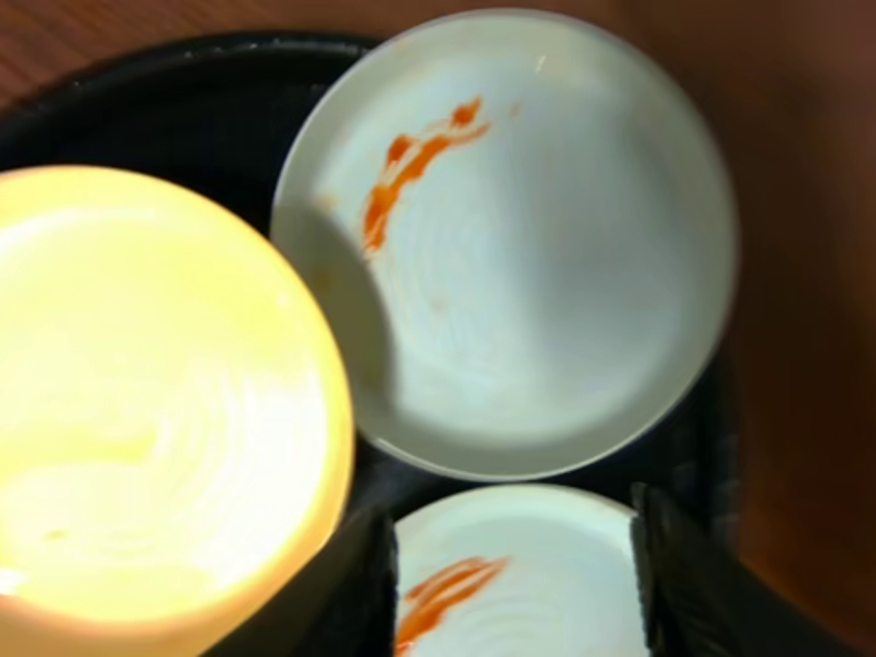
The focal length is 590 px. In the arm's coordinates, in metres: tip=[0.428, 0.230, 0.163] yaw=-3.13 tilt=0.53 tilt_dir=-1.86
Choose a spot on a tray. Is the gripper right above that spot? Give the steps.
Tray: at (187, 112)
Where the gripper would land: (438, 439)
Error right in the picture ≈ -0.105 m
Error up in the picture ≈ 0.134 m
Picture right, in the arm's axes = (cos(yaw), sin(yaw)) = (cos(-3.13), sin(-3.13)) = (-1.000, -0.012)
Picture up, in the arm's axes = (-sin(yaw), cos(yaw)) = (0.012, -1.000)
Move = error right · picture right + error up · picture up = -0.105 · (-1.000, -0.012) + 0.134 · (0.012, -1.000) = (0.107, -0.133) m
Goal = tip + move = (0.428, 0.230) + (0.107, -0.133) = (0.535, 0.097) m
Distance to move = √(0.107² + (-0.133)²) = 0.171 m
Lined up (within 0.02 m)? 0.171 ≥ 0.02, so no
